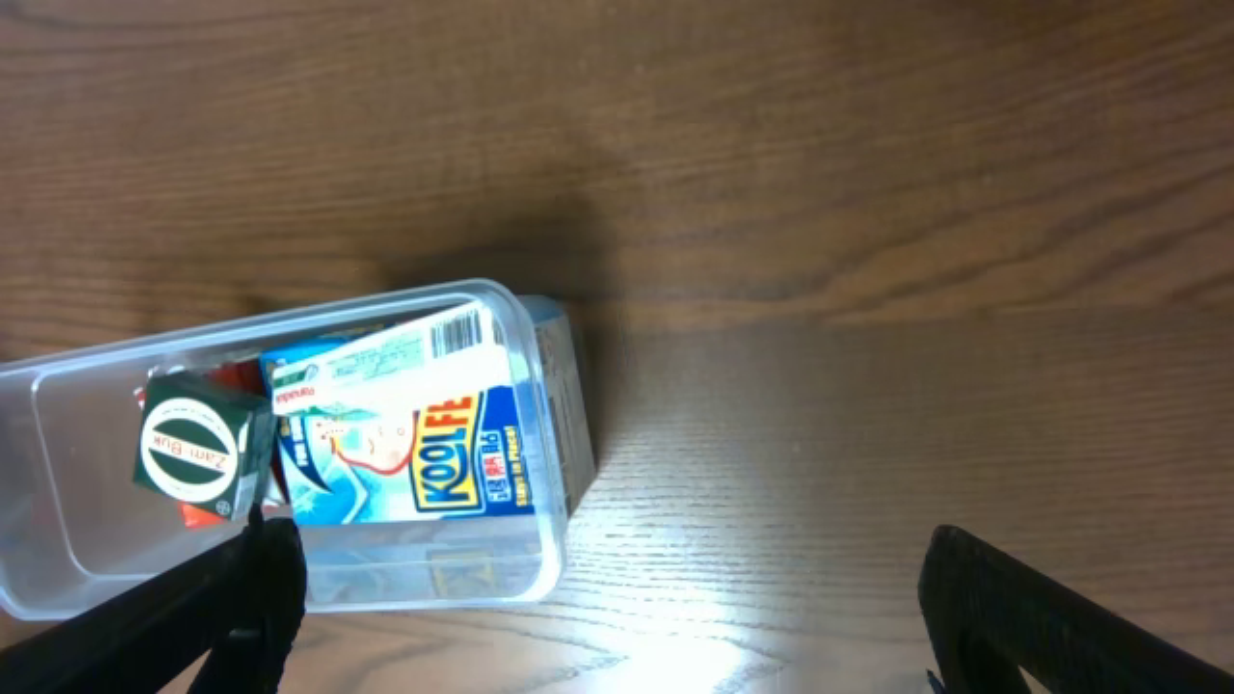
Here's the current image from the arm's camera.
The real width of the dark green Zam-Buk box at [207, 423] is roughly 6.6 cm.
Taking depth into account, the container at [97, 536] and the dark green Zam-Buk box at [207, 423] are 12.4 cm apart.
